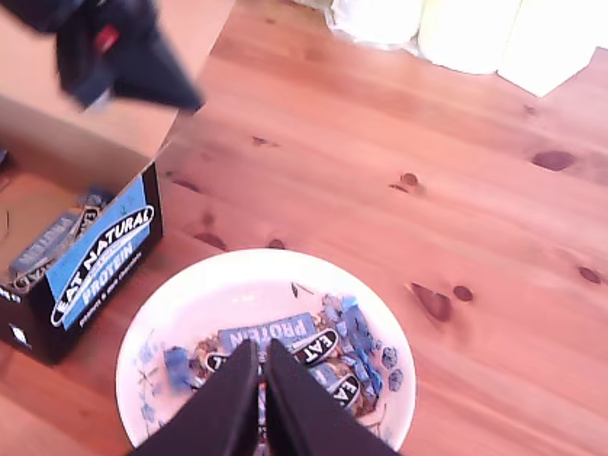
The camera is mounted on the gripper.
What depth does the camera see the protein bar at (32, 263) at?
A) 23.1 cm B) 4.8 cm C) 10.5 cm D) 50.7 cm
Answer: D
